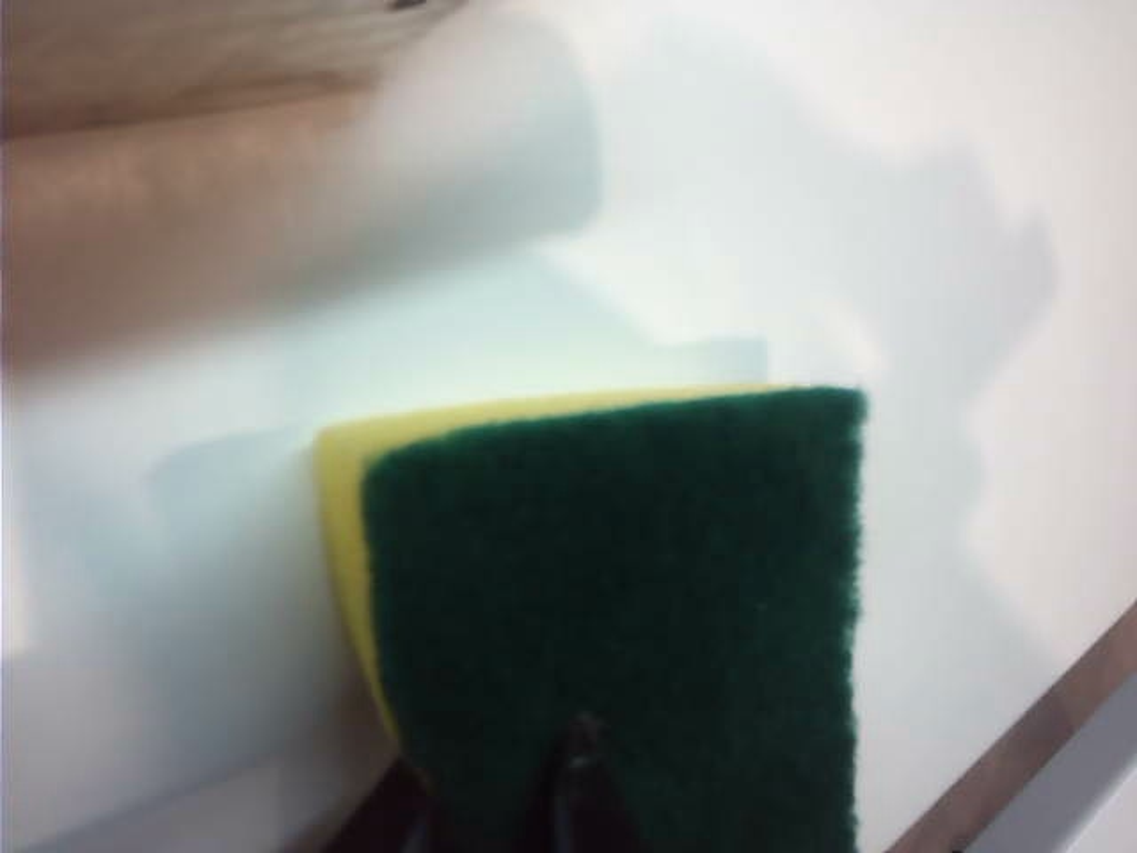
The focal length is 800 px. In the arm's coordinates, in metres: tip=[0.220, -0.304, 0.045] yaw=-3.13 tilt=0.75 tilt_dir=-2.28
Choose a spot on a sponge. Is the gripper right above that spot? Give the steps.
Sponge: at (622, 558)
Going straight down, the gripper lands at: (504, 751)
Error right in the picture ≈ 0.012 m
Error up in the picture ≈ 0.023 m
Picture right, in the arm's axes = (cos(yaw), sin(yaw)) = (cos(-3.13), sin(-3.13)) = (-1.000, -0.012)
Picture up, in the arm's axes = (-sin(yaw), cos(yaw)) = (0.012, -1.000)
Move = error right × picture right + error up × picture up = 0.012 × (-1.000, -0.012) + 0.023 × (0.012, -1.000) = (-0.012, -0.023) m
Target = tip + move = (0.220, -0.304) + (-0.012, -0.023) = (0.208, -0.327) m
Distance to move = √((-0.012)² + (-0.023)²) = 0.026 m
Lined up (within 0.02 m)? 0.026 ≥ 0.02, so no
